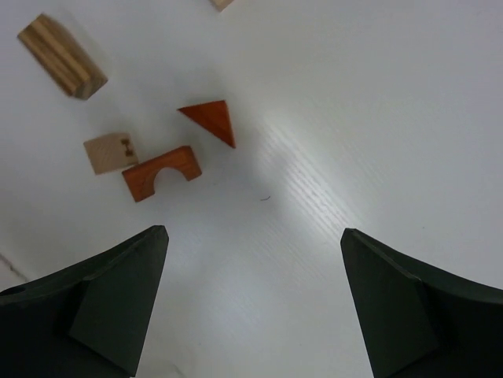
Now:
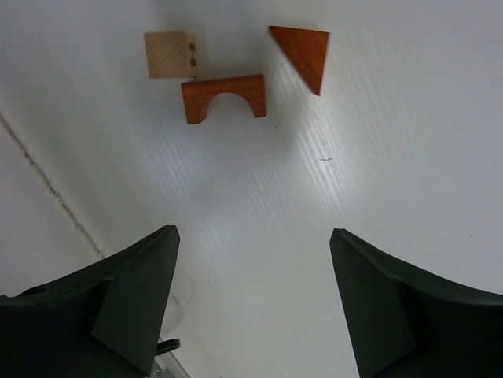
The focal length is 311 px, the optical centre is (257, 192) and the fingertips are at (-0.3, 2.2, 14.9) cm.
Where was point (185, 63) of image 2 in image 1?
[121, 155]
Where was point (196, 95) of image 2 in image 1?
[136, 177]
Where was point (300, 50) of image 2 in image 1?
[208, 119]
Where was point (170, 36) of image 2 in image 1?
[104, 139]
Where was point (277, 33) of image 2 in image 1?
[187, 112]
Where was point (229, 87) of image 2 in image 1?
[160, 162]
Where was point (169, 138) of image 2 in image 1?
[122, 219]
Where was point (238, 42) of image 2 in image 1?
[162, 127]
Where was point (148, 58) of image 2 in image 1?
[90, 161]
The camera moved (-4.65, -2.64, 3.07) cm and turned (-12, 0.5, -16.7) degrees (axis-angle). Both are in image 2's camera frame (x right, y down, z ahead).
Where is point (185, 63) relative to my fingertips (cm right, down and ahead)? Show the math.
Same point in image 1: (121, 155)
Lens distortion: small
With the camera's turn undone = (121, 155) rotated by (12, -0.5, 16.7) degrees = (136, 45)
Disparity in x = 136 - 185 = -49 px
Pixels from centre = 136 - 257 = -121 px
Depth = (focal length * move right - pixels from centre * move ahead) / disparity = (311 * (-4.65) - (-121) * 3.07) / (-49) = (-1446.15 - (-371.47)) / (-49) = -1074.68 / (-49) = 21.9 cm
Right of the camera = (x - centre x) * depth / focal length = (185 - 257) * 21.9 / 311 = -5.1 cm
Down from the camera = (y - centre y) * depth / focal length = (63 - 192) * 21.9 / 311 = -9.1 cm
From the fingertips = (right, down, depth) - fingertips = (-5.1, -9.1, 21.9) - (-0.3, 2.2, 14.9) = (-4.8, -11.3, 7.0) cm
Is that point where the fingertips would close? no
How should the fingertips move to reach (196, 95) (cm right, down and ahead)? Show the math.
Same point in image 1: (136, 177)
Lens distortion: small
With the camera's turn undone = (136, 177) rotated by (12, -0.5, 16.7) degrees = (147, 74)
Disparity in x = 147 - 196 = -49 px
Pixels from centre = 147 - 257 = -110 px
Depth = (focal length * move right - pixels from centre * move ahead) / disparity = (311 * (-4.65) - (-110) * 3.07) / (-49) = (-1446.15 - (-337.7)) / (-49) = -1108.45 / (-49) = 22.6 cm
Right of the camera = (x - centre x) * depth / focal length = (196 - 257) * 22.6 / 311 = -4.4 cm
Down from the camera = (y - centre y) * depth / focal length = (95 - 192) * 22.6 / 311 = -7.0 cm
From the fingertips = (right, down, depth) - fingertips = (-4.4, -7.0, 22.6) - (-0.3, 2.2, 14.9) = (-4.1, -9.2, 7.7) cm
Is that point where the fingertips would close? no
